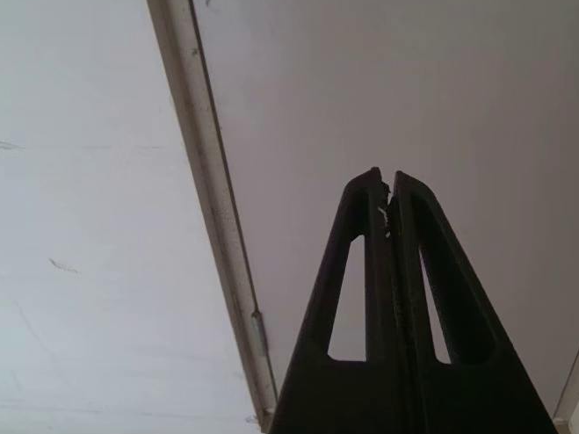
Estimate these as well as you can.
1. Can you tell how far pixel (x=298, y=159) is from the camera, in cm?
68.9
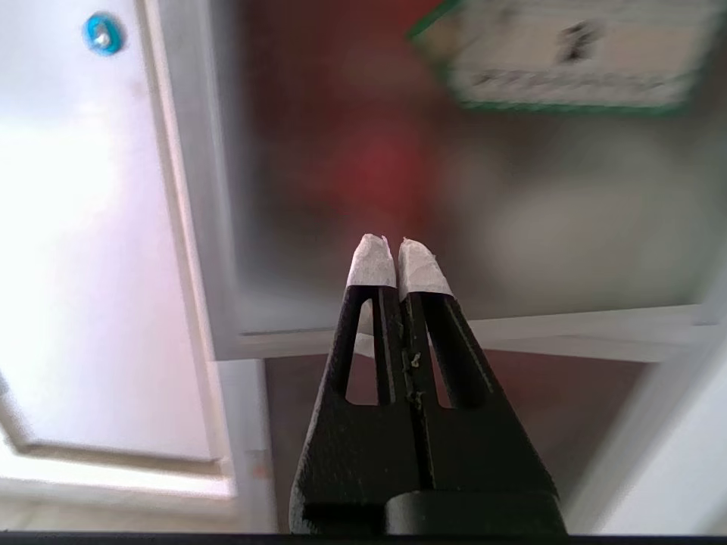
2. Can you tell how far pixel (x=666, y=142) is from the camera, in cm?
44.2
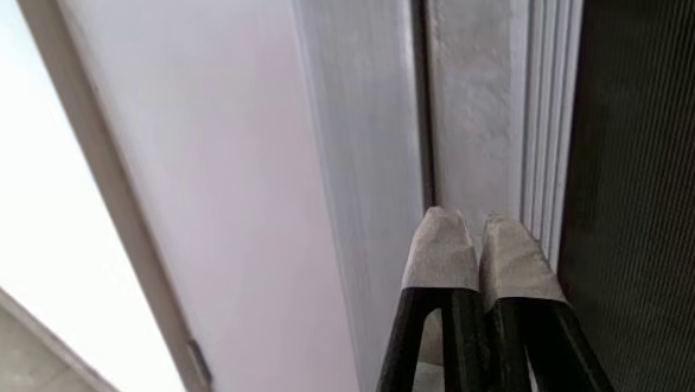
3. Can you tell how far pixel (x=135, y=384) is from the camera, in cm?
139.5
